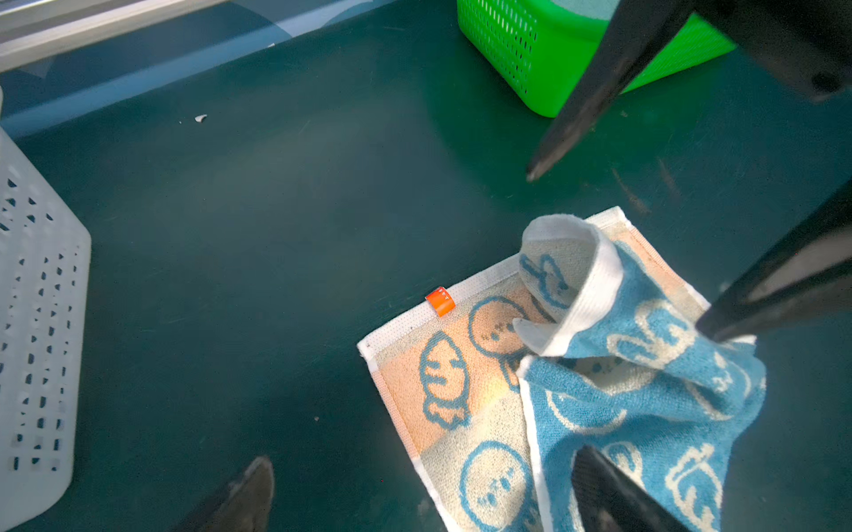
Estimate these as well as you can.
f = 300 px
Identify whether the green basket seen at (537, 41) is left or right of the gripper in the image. Right
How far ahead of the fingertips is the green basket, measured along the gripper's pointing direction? Around 244mm
